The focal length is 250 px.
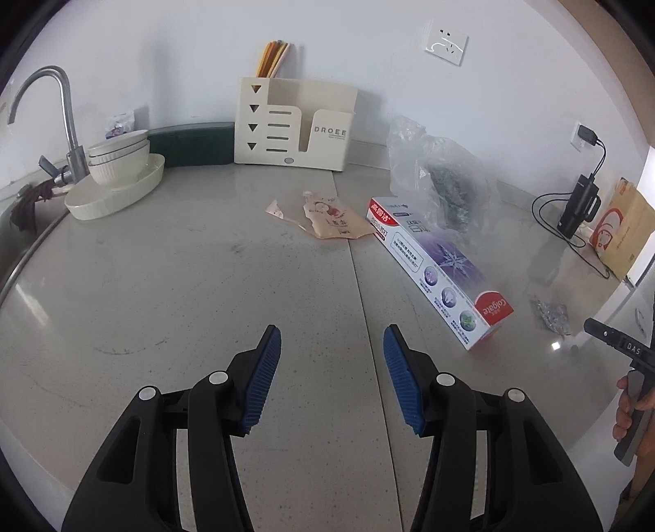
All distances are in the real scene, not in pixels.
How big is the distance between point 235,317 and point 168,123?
44.3 centimetres

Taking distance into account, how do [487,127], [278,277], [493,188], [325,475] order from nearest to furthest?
[325,475], [278,277], [493,188], [487,127]

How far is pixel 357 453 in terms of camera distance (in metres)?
0.111

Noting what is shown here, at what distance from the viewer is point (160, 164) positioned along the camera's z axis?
0.962 feet

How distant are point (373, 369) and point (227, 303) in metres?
0.112

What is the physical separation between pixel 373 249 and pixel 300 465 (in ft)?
0.661

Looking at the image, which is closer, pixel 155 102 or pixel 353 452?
pixel 353 452

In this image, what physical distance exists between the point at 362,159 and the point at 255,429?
1.465ft

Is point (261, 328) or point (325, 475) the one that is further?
point (261, 328)

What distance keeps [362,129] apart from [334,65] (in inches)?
5.22

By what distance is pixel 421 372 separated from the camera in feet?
0.261

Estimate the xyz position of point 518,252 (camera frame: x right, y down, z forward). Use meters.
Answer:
(0.297, -0.029, 0.313)

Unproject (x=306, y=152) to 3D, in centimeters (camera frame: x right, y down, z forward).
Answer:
(-3.6, -18.4, 36.2)

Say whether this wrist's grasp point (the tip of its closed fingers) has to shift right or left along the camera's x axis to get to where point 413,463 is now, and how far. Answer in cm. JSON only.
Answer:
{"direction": "right", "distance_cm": 4.8}

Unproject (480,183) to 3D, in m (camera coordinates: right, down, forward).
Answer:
(0.186, -0.107, 0.255)

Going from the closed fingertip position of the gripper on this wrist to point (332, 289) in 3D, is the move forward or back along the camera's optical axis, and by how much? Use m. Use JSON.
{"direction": "forward", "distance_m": 0.068}

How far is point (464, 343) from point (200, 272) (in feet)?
0.730

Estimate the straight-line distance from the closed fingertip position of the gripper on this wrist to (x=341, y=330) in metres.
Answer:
0.043

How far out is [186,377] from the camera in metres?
0.126

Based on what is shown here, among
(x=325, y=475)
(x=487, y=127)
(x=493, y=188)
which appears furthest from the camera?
(x=487, y=127)

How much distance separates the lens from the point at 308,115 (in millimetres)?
334

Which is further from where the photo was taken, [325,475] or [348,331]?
[348,331]

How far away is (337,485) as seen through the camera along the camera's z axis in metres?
0.095

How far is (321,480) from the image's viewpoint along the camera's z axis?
0.097 metres

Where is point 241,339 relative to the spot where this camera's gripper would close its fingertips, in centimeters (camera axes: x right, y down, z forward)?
(-5.7, 1.0, 2.3)

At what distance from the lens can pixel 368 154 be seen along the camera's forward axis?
42.9 cm

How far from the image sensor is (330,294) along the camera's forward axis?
19.5 cm
